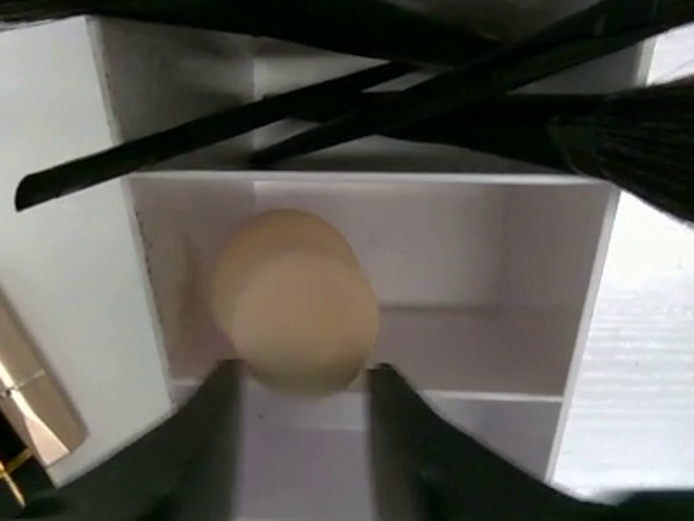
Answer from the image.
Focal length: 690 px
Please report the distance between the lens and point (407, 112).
Roughly 14.5 centimeters.
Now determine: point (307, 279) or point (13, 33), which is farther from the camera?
Looks like point (13, 33).
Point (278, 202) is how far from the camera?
It's about 24.0 centimeters away.
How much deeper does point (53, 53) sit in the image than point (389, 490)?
The gap is 14.8 centimeters.
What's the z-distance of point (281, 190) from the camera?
Estimated at 24.0 centimeters.
